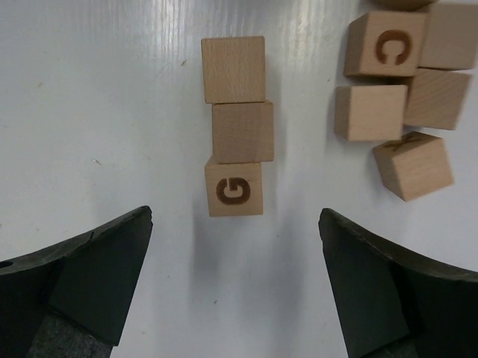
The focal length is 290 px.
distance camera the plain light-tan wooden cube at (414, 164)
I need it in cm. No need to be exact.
17
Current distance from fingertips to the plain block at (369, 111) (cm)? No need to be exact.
9
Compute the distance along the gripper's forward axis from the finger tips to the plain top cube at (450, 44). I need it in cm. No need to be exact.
7
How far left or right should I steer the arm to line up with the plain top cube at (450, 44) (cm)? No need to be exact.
11 right
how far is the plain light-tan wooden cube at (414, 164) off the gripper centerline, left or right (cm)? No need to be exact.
10 right
